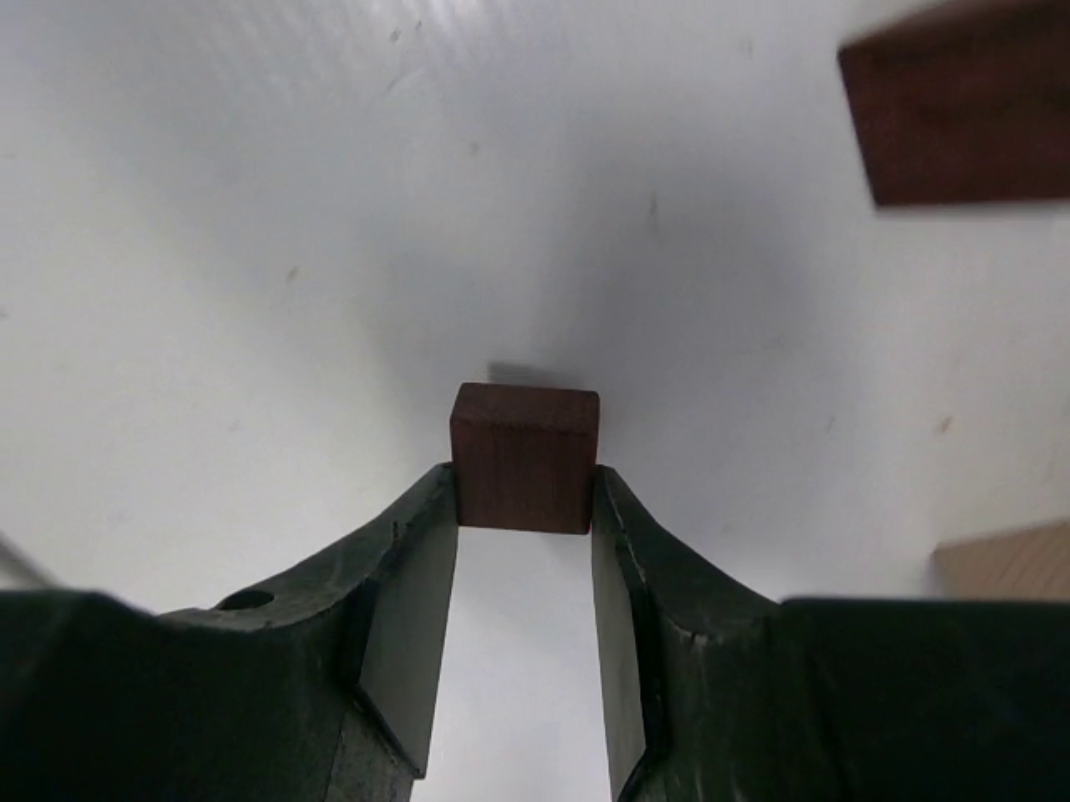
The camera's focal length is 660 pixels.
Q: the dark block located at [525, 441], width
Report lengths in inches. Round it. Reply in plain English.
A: The dark block located at [525, 441] is roughly 1 in across.
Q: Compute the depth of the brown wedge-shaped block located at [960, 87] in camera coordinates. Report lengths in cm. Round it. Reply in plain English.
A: The brown wedge-shaped block located at [960, 87] appears at a camera distance of 9 cm.
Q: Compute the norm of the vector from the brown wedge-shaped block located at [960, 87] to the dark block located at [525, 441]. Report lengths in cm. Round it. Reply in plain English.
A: Going straight from the brown wedge-shaped block located at [960, 87] to the dark block located at [525, 441] covers 9 cm.
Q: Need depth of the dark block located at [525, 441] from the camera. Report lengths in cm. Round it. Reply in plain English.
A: Looking through the camera, the dark block located at [525, 441] is about 13 cm away.
